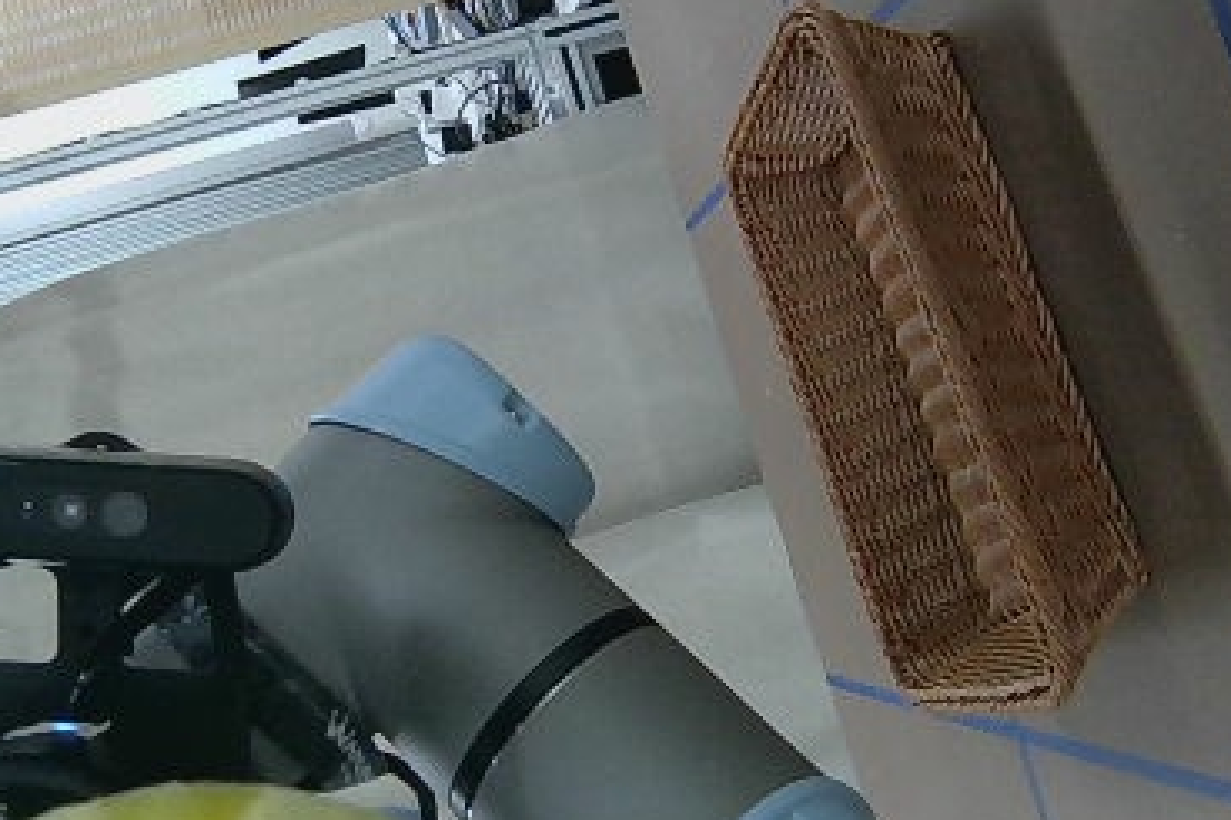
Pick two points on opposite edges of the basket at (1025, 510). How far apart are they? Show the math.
Actual size: about 33.2 cm
Edge pixels: (788, 13), (1052, 704)
Size in the image = sqrt((1052 - 788)^2 + (704 - 13)^2) = 740 px
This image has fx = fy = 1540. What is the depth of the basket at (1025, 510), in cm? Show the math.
Depth = focal length * actual size / size in the image = 1540 * 33.2 / 740 = 69.1 cm
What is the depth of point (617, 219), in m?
1.808
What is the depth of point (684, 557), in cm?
167.7
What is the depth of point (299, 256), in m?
1.830
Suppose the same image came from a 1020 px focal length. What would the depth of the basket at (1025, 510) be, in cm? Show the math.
Depth = focal length * actual size / size in the image = 1020 * 33.2 / 740 = 45.8 cm
